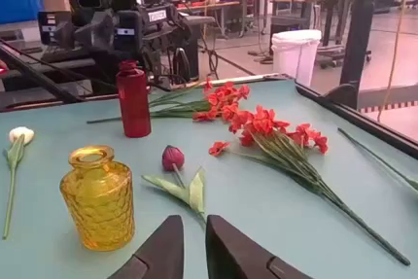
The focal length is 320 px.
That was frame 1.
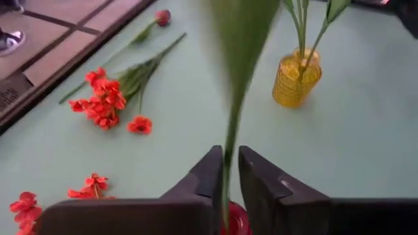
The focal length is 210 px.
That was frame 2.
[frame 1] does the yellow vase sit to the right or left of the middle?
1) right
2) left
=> 2
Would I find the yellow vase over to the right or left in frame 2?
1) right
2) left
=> 1
